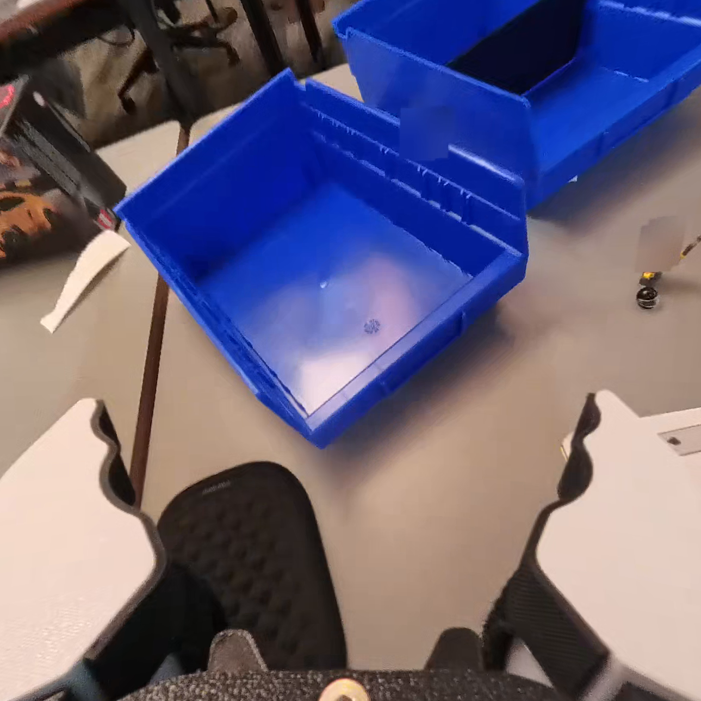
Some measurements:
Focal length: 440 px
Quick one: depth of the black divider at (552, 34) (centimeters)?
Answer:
47.6
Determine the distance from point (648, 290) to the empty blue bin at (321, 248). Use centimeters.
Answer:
28.6
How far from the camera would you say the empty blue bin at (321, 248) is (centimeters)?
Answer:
46.1
